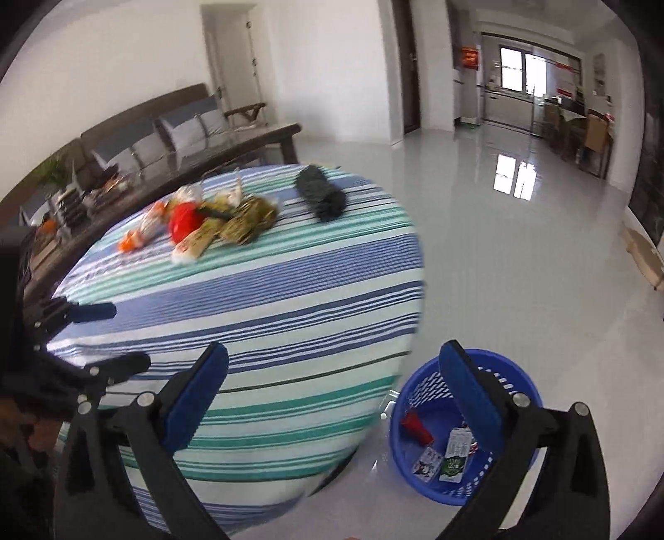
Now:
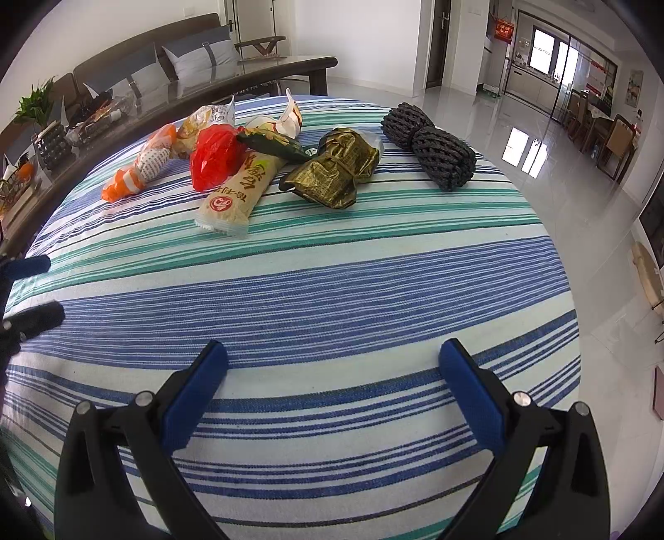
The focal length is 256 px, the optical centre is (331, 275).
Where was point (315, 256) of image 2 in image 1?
[226, 271]
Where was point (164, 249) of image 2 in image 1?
[154, 276]
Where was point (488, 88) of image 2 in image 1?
[466, 120]
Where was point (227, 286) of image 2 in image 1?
[181, 289]
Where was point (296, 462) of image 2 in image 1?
[189, 360]
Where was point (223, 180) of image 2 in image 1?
[186, 236]
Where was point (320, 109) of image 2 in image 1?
[267, 178]
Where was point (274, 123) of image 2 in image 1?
[229, 194]
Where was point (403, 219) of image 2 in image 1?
[282, 245]
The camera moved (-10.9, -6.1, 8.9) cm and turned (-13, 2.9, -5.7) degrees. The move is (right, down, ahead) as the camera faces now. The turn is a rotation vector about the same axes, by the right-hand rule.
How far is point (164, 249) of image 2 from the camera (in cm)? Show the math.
Match in image 1: (154, 276)
Lens distortion: too large to triangulate
Depth by eye ≈ 15.4 cm
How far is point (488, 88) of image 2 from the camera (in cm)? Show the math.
Match in image 1: (466, 120)
Lens distortion: too large to triangulate
Depth by eye ≈ 253.9 cm
